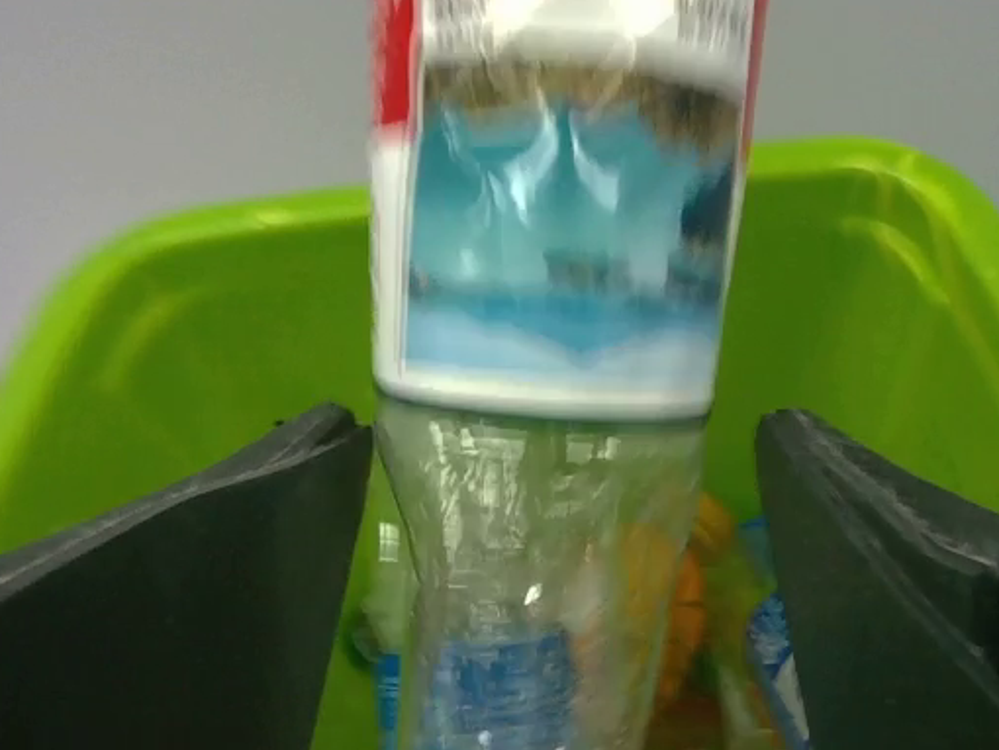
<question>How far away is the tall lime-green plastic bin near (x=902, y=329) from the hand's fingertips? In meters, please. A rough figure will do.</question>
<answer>0.18</answer>
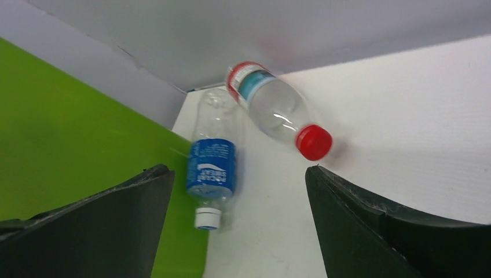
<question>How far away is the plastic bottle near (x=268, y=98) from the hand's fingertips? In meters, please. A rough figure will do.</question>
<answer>0.16</answer>
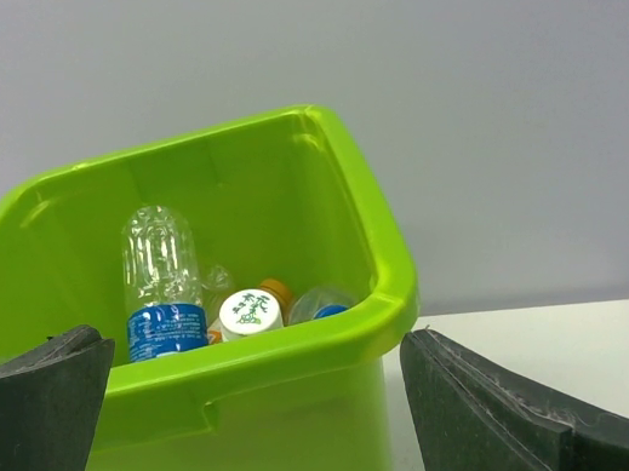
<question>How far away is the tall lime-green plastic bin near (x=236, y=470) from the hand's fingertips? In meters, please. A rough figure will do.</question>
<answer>0.18</answer>
